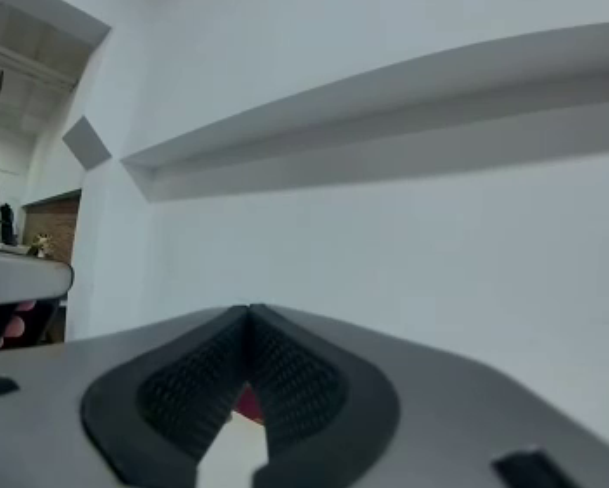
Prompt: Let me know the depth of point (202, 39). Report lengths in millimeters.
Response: 578 millimeters

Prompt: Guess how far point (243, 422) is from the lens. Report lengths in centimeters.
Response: 61.3 centimeters

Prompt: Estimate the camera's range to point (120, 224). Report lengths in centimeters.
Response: 85.0 centimeters

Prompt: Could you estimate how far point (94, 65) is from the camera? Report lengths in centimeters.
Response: 71.7 centimeters

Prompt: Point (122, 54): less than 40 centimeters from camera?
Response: nope

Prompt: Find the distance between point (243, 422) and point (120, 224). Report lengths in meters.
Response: 0.791 meters

